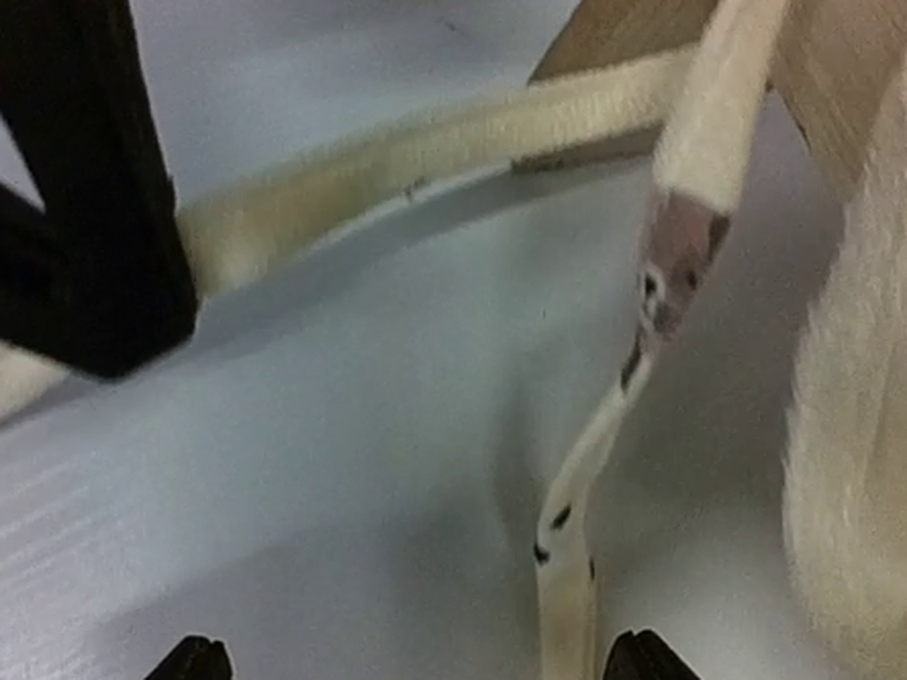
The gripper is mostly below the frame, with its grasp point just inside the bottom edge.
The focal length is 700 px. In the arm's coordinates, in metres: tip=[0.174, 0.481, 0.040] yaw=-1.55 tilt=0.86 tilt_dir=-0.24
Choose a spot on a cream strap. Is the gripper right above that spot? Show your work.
Cream strap: pixel (699, 160)
Spot straight below the gripper: (362, 644)
Offset right in the image ≈ 0.020 m
Offset up in the image ≈ 0.060 m
Image right, in the arm's axes = (cos(yaw), sin(yaw)) = (cos(-1.55), sin(-1.55)) = (0.021, -1.000)
Image up, in the arm's axes = (-sin(yaw), cos(yaw)) = (1.000, 0.021)
Move = offset right · image right + offset up · image up = 0.020 · (0.021, -1.000) + 0.060 · (1.000, 0.021) = (0.060, -0.019) m
New position = tip + move = (0.174, 0.481) + (0.060, -0.019) = (0.234, 0.462) m
Length of the move = √(0.060² + (-0.019)²) = 0.063 m
Lined up (within 0.02 m)? 0.063 ≥ 0.02, so no
